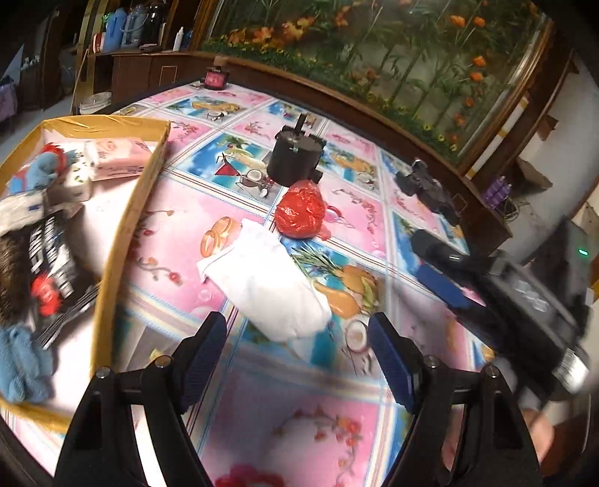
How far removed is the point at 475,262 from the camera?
0.10 metres

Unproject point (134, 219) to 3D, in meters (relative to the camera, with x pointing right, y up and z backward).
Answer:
(-0.132, 0.028, -0.152)

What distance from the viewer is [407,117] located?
1032 mm

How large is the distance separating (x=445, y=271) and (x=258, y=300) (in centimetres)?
12.9

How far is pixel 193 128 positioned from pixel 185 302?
0.916 ft

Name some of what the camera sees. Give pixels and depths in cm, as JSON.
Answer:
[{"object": "small red jar", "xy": [214, 77], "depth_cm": 40.5}, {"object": "yellow-rimmed cardboard box", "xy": [124, 232], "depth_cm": 13.0}, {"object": "white soft bag", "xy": [264, 284], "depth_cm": 17.0}]

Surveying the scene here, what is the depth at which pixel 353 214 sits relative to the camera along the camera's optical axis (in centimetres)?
30.0

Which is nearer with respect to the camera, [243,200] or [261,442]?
[261,442]

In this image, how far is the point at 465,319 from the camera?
162 mm

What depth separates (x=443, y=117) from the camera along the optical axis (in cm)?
96.6

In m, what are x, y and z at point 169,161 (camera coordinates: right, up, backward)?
(-0.157, 0.112, -0.235)

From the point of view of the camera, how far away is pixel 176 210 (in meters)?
0.20

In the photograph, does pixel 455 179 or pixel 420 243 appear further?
pixel 455 179

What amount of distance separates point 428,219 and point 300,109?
41.0cm

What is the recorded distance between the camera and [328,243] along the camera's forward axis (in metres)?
0.25

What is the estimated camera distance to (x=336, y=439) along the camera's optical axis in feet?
0.43

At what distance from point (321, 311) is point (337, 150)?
1.169 feet

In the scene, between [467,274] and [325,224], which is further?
[325,224]
